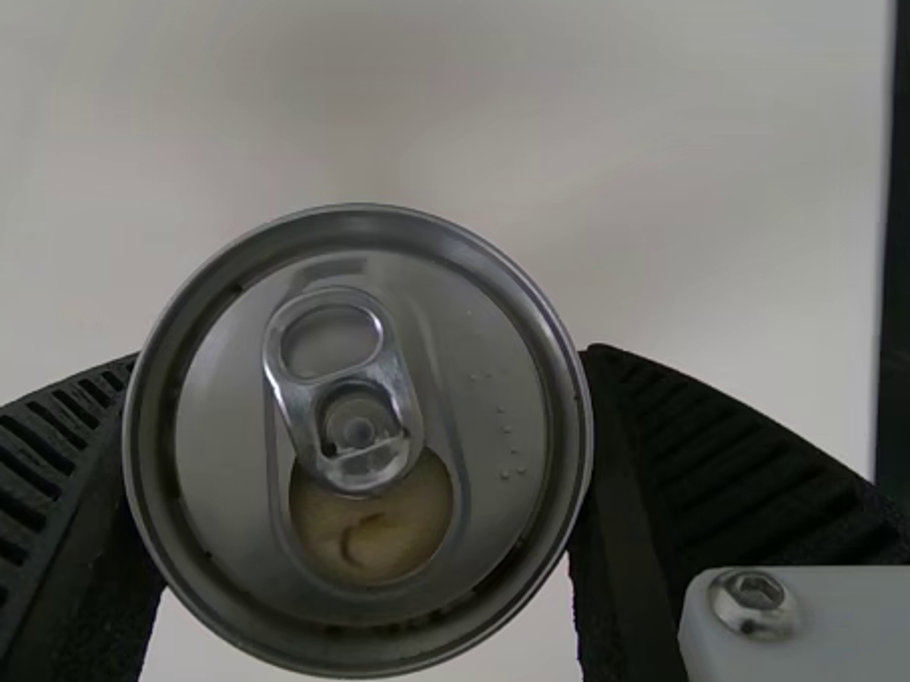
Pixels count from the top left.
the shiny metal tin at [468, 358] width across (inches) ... 2
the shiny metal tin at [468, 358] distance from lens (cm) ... 9
